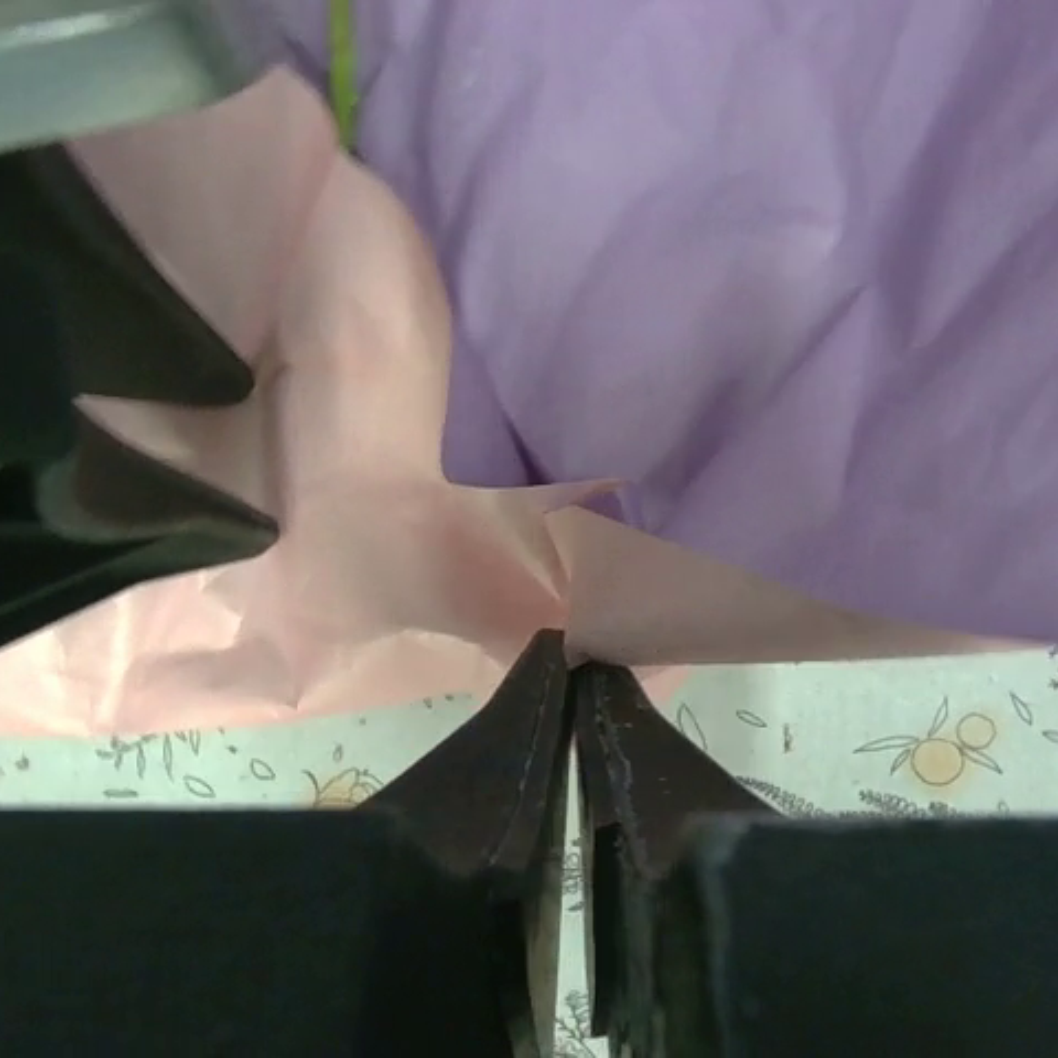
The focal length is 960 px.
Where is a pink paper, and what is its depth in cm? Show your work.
Location: (422, 567)
Endpoints: (274, 74), (326, 711)
Span in the image = sqrt((326 - 274)^2 + (711 - 74)^2) = 639 px
Physical span: about 14.4 cm
Distance from the camera = focal length * physical span / span in the image = 960 * 14.4 / 639 = 21.6 cm
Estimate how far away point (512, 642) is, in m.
0.207
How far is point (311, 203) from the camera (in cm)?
21.4
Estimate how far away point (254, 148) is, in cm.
21.5
